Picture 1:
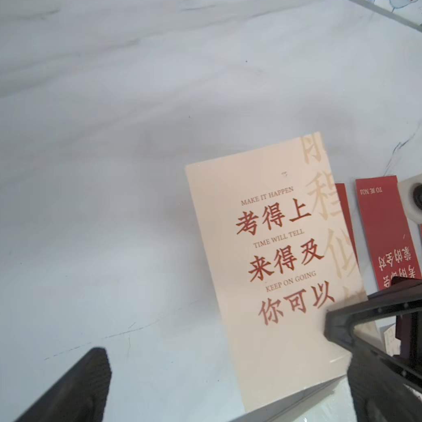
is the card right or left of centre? right
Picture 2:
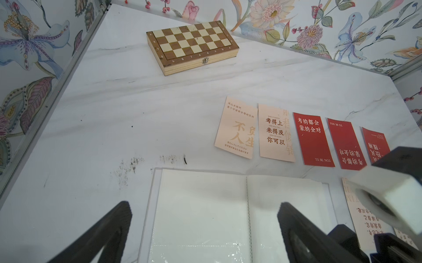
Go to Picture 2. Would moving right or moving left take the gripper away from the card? left
